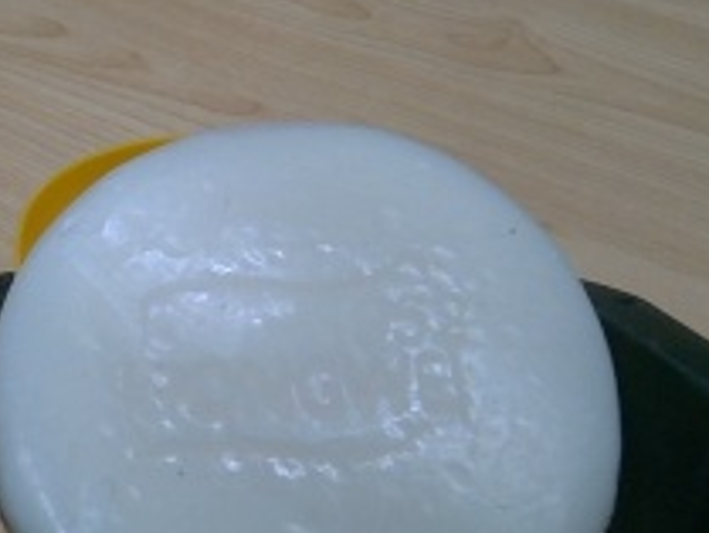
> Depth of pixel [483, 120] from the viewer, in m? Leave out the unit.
0.253
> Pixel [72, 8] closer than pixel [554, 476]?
nope
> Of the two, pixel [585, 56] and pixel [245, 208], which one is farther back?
pixel [585, 56]
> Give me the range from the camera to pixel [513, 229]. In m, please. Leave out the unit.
0.082
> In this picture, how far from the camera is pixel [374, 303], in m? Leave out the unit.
0.074
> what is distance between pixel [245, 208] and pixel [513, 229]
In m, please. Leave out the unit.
0.028
